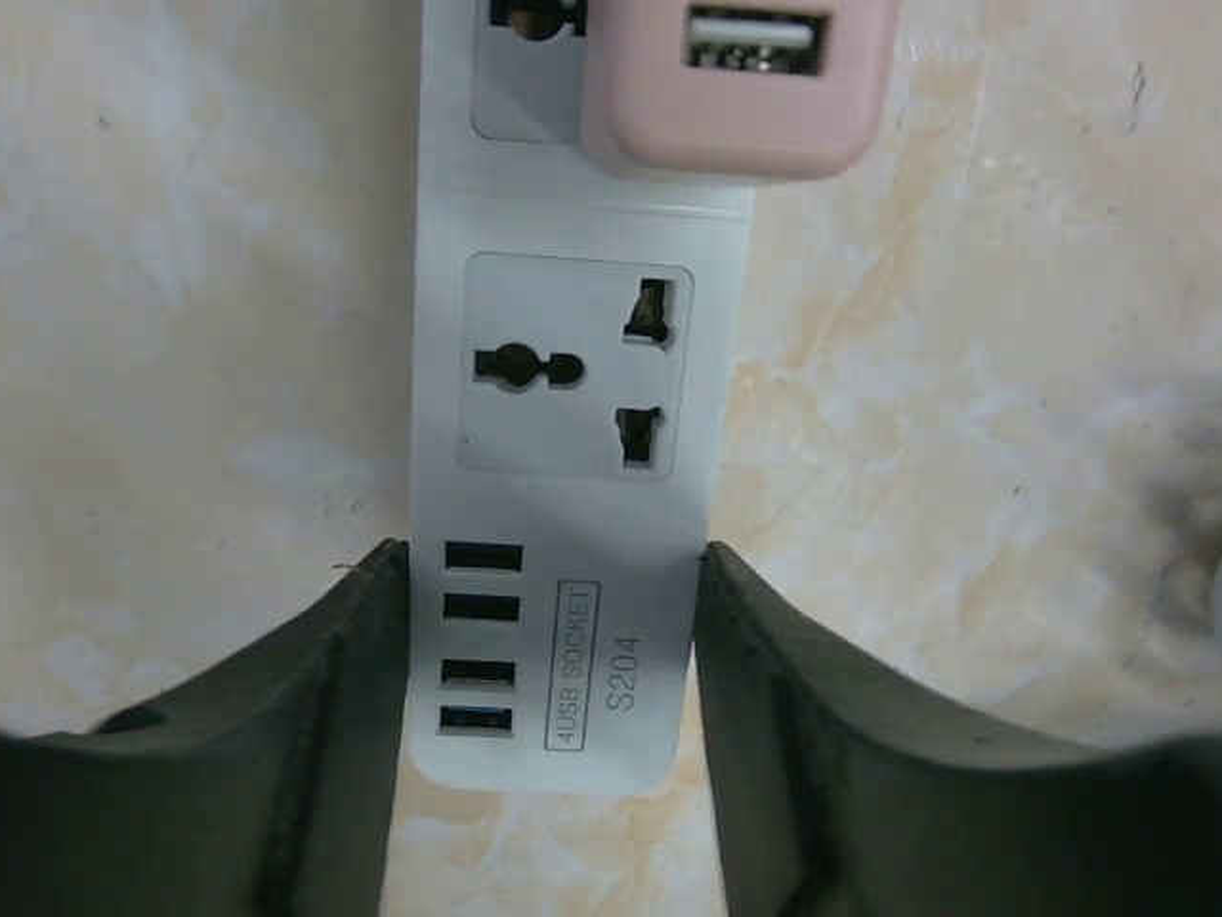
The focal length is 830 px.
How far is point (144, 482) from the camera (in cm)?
16.1
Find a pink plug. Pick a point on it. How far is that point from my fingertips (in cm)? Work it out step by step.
Where the fingertips would meet: at (555, 565), depth ≈ 14.9 cm
Pink plug: at (736, 86), depth ≈ 7.7 cm
Ahead = object depth − fingertip depth = 7.7 − 14.9 = -7.2 cm
Right of the fingertips ≈ 1.7 cm
Down from the fingertips ≈ -5.4 cm
Straight-line distance = √(ahead² + right² + down²) = √((-7.2)² + 1.7² + (-5.4)²) = 9.2 cm
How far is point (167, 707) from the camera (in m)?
0.08
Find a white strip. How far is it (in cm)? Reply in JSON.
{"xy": [573, 381], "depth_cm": 12.5}
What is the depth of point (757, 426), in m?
0.16
